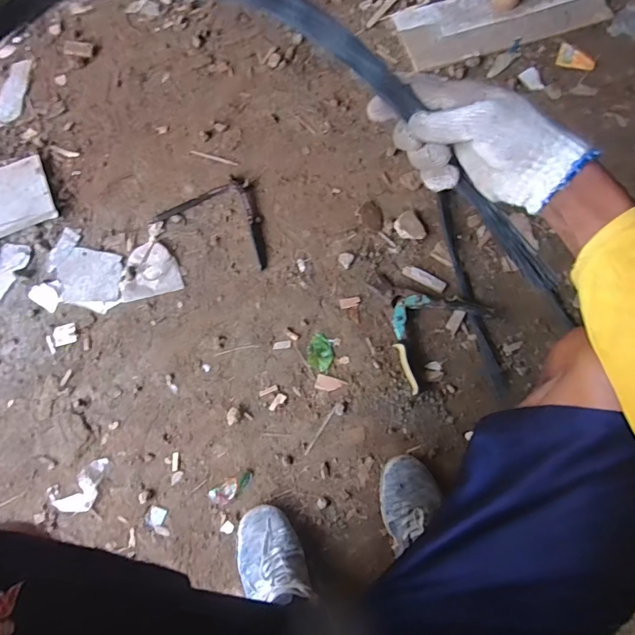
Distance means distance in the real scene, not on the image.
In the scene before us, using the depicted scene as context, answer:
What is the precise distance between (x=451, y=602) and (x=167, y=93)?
1.13 meters

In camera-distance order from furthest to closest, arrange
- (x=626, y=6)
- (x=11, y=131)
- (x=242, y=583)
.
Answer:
(x=626, y=6) → (x=11, y=131) → (x=242, y=583)

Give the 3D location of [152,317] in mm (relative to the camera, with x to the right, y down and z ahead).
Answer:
(-326, -1, 883)

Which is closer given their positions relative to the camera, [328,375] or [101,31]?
[328,375]

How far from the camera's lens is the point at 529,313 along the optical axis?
33.98 inches

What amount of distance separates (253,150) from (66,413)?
0.66 m

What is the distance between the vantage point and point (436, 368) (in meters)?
0.83

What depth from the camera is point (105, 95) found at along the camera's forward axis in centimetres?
105.5

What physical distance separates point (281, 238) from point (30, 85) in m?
0.74

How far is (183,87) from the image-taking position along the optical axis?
3.467 ft

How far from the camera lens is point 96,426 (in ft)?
2.70

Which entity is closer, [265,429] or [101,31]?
[265,429]

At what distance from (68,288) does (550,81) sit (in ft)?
3.83

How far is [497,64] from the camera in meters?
1.08

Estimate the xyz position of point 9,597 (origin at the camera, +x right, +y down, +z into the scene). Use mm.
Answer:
(-205, 187, 297)

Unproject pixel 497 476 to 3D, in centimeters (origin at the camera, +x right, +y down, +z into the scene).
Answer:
(17.4, 15.5, 43.5)

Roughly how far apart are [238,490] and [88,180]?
73.6cm

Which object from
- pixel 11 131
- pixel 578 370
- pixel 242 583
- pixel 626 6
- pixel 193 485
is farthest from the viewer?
pixel 626 6

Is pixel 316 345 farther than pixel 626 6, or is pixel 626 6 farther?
pixel 626 6

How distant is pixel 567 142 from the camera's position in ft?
1.17

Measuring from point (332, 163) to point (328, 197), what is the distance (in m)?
0.09

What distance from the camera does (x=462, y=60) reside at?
1.07m

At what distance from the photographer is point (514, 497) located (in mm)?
427
